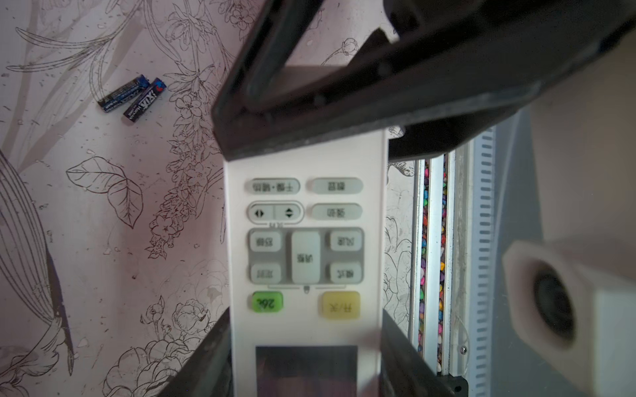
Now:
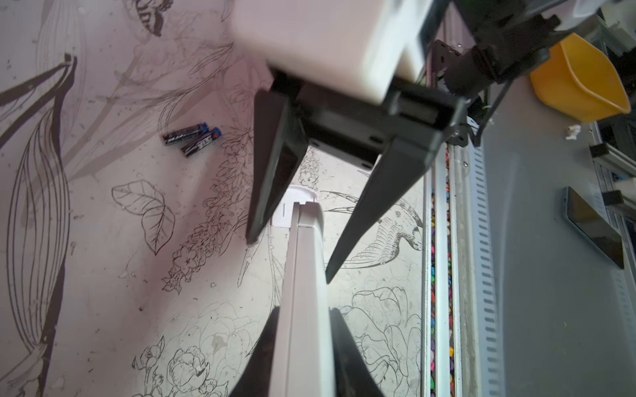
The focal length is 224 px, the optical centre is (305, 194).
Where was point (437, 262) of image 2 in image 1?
[431, 185]
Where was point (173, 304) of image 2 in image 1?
[163, 268]
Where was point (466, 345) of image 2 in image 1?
[457, 259]
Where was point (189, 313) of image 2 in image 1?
[180, 273]
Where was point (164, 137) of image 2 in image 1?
[100, 103]
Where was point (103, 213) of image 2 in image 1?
[66, 197]
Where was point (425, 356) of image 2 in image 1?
[415, 273]
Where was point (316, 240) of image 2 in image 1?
moved
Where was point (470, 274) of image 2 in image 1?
[467, 191]
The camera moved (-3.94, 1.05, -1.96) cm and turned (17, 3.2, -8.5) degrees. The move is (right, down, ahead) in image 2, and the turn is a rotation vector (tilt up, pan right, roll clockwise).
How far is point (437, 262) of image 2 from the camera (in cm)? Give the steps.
In image 1: (431, 185)
Lens distortion: small
With the camera's turn undone = (431, 185) rotated by (-17, -3.2, 8.5) degrees = (415, 270)
Parallax in x = 415 - 437 = -22 px
Pixels from centre = 415 - 305 = 110 px
Depth = (focal length * move right - pixels from centre * move ahead) / parallax = (224 * (-3.94) - 110 * (-1.96)) / (-22) = (-882.56 - (-215.6)) / (-22) = -666.96 / (-22) = 30.3 cm
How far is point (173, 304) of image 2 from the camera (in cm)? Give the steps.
In image 1: (163, 268)
Lens distortion: small
With the camera's turn undone = (163, 268) rotated by (-17, -3.2, 8.5) degrees = (105, 328)
Parallax in x = 105 - 173 = -68 px
Pixels from centre = 105 - 305 = -200 px
Depth = (focal length * move right - pixels from centre * move ahead) / parallax = (224 * (-3.94) - (-200) * (-1.96)) / (-68) = (-882.56 - 392) / (-68) = -1274.56 / (-68) = 18.7 cm
